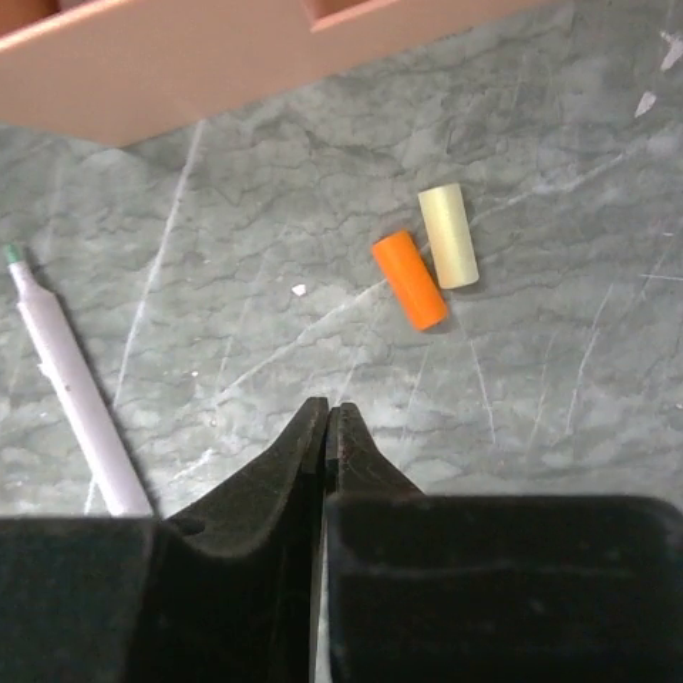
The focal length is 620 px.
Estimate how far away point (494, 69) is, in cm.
18.3
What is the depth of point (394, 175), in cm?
19.3
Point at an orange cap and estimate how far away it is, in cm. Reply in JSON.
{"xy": [396, 255], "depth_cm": 18.9}
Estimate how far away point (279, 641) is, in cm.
6.1
